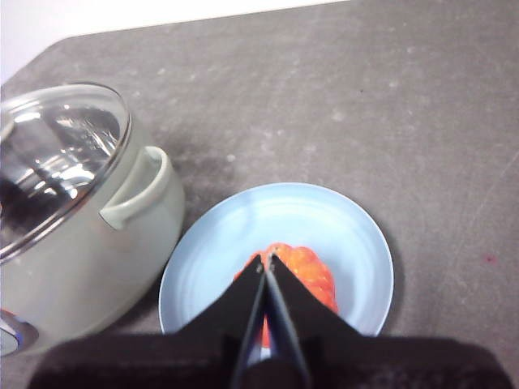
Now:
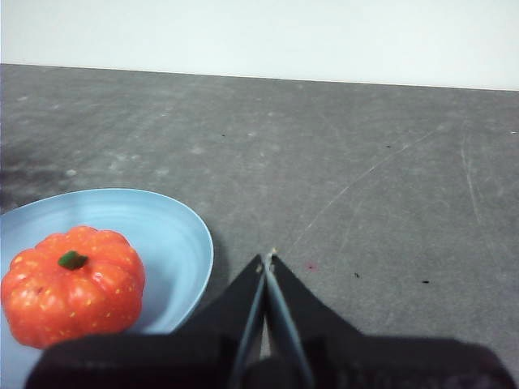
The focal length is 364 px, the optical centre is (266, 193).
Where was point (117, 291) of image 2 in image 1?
hidden
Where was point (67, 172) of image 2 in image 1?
[228, 157]
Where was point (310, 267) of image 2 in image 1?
[489, 259]
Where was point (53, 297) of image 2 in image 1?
hidden
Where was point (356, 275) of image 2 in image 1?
out of view
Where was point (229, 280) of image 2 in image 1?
[407, 276]
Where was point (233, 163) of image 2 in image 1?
[380, 128]
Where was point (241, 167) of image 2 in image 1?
[390, 133]
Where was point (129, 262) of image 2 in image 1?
[325, 280]
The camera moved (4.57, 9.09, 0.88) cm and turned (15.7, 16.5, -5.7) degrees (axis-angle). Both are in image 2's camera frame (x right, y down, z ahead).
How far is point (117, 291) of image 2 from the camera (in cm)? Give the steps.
In image 1: hidden, so can't triangulate
Estimated depth ≈ 21.4 cm
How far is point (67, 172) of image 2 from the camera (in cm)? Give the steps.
In image 1: (228, 157)
Lens distortion: small
Without the rotation = (228, 157) rotated by (-15.7, -16.5, 5.7) degrees = (113, 250)
Shift in y = 250 − 172 = 78 px
Pixels from centre = 250 − 193 = 57 px
Depth = (focal length × move down − pixels from centre × move ahead) / shift = (364 × 9.09 − 57 × 0.88) / 78 = (3308.76 − 50.16) / 78 = 3258.6 / 78 = 41.8 cm
